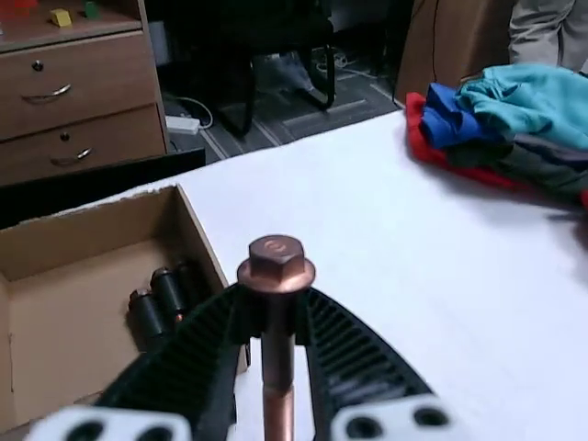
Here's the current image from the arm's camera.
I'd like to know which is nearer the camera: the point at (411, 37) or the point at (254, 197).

The point at (254, 197) sits closer.

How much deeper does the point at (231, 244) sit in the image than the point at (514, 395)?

Around 14.4 centimetres, I think.

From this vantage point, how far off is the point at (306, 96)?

I'd estimate 219.0 centimetres.

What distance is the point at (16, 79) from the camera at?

About 110.7 centimetres from the camera.

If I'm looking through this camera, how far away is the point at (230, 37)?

Maybe 173.1 centimetres.

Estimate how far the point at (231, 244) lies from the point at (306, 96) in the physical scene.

The distance is about 187.4 centimetres.

